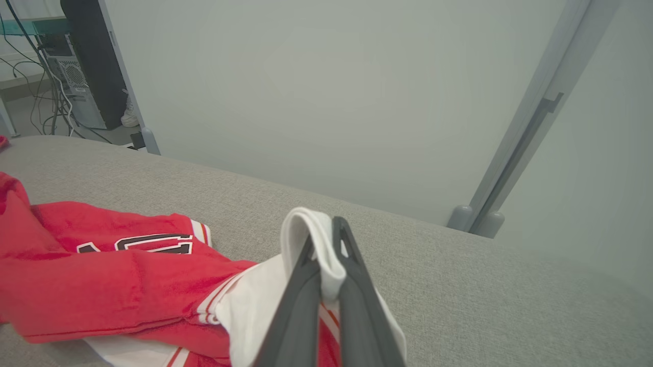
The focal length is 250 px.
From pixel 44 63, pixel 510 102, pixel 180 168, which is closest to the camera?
pixel 180 168

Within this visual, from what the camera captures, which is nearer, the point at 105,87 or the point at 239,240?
the point at 239,240

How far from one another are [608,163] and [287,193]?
0.58 m

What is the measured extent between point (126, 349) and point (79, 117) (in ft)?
4.45

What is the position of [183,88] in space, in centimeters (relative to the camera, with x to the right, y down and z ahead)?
(-35.7, -23.6, 62.9)

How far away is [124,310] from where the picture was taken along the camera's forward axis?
0.466 feet

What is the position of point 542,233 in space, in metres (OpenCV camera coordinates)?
(0.483, 0.114, 0.548)

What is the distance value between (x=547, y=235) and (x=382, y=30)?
560mm

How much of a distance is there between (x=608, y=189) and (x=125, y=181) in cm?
82.0

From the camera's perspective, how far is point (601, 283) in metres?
0.28

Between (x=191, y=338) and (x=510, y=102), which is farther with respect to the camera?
(x=510, y=102)

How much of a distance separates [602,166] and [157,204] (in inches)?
28.67

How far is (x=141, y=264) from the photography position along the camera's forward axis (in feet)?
0.52

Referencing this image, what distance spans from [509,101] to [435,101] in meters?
0.13

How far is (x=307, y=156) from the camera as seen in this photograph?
24.67 inches

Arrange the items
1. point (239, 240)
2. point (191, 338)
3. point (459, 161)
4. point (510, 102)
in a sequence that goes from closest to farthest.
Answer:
point (191, 338)
point (239, 240)
point (510, 102)
point (459, 161)

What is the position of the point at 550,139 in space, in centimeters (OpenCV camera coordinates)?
(41.5, -7.8, 45.3)

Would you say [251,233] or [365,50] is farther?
[365,50]

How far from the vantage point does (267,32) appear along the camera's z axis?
499 mm

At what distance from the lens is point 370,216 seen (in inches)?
12.86

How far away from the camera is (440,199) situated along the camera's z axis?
1.909 ft

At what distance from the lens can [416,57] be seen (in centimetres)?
45.0

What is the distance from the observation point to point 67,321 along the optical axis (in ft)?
0.43
